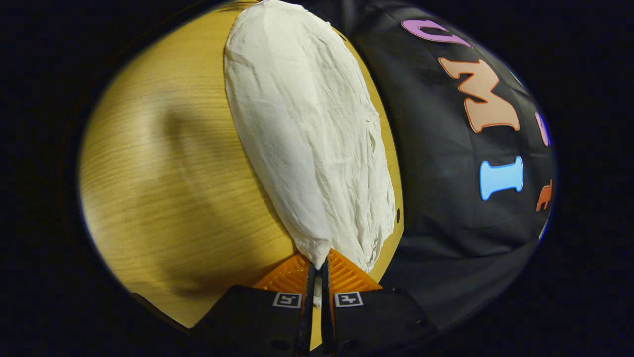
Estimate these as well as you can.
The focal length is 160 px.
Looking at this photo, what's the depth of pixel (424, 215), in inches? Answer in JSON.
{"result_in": 22}
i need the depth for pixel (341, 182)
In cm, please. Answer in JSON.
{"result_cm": 16}
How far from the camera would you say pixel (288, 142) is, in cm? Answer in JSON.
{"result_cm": 11}
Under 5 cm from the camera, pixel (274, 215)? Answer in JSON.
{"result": false}
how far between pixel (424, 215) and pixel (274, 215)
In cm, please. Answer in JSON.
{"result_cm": 67}
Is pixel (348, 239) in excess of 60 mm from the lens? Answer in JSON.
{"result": true}
